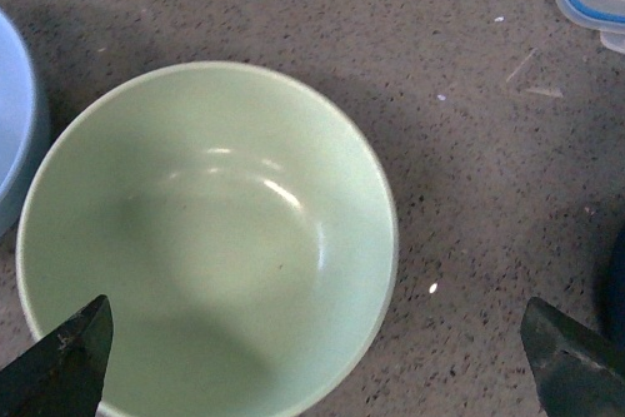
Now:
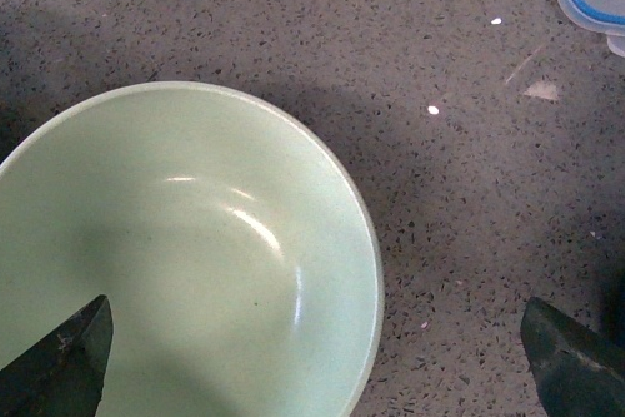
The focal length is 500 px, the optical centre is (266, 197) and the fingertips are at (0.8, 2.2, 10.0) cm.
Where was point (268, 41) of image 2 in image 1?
[291, 35]
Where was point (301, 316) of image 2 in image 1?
[322, 276]
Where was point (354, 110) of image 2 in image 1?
[369, 97]
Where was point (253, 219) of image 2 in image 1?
[280, 188]
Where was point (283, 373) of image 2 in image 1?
[305, 325]
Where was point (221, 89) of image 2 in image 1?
[255, 68]
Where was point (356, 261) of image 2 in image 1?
[375, 220]
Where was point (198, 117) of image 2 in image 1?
[231, 94]
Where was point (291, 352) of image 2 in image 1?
[313, 307]
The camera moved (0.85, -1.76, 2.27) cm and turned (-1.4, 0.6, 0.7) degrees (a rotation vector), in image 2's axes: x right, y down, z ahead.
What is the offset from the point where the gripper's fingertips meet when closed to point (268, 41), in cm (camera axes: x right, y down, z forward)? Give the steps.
In image 1: (291, 35)
Lens distortion: small
Without the rotation = (291, 35) rotated by (1.4, -0.6, -0.7) degrees = (284, 21)
Parallax in y = 21 - 41 = -20 px
Pixels from centre = 21 - 197 = -176 px
Depth = (focal length × move down - pixels from centre × move ahead) / parallax = (500 × (-1.76) - (-176) × 2.27) / (-20) = (-880 - (-399.52)) / (-20) = -480.48 / (-20) = 24.0 cm
Right of the camera = (x - centre x) × depth / focal length = (268 - 266) × 24.0 / 500 = 0.1 cm
Down from the camera = (y - centre y) × depth / focal length = (41 - 197) × 24.0 / 500 = -7.5 cm
From the fingertips = (right, down, depth) - fingertips = (0.1, -7.5, 24.0) - (0.8, 2.2, 10.0) = (-0.7, -9.7, 14.0) cm
Between the fingers? no
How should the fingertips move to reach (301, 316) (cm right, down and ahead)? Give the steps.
In image 1: (322, 276)
Lens distortion: small
Without the rotation = (322, 276) rotated by (1.4, -0.6, -0.7) degrees = (317, 263)
Parallax in y = 263 - 316 = -53 px
Pixels from centre = 263 - 197 = 66 px
Depth = (focal length × move down - pixels from centre × move ahead) / parallax = (500 × (-1.76) - 66 × 2.27) / (-53) = (-880 - 149.82) / (-53) = -1029.82 / (-53) = 19.4 cm
Right of the camera = (x - centre x) × depth / focal length = (301 - 266) × 19.4 / 500 = 1.4 cm
Down from the camera = (y - centre y) × depth / focal length = (316 - 197) × 19.4 / 500 = 4.6 cm
From the fingertips = (right, down, depth) - fingertips = (1.4, 4.6, 19.4) - (0.8, 2.2, 10.0) = (0.6, 2.4, 9.4) cm
Between the fingers? no
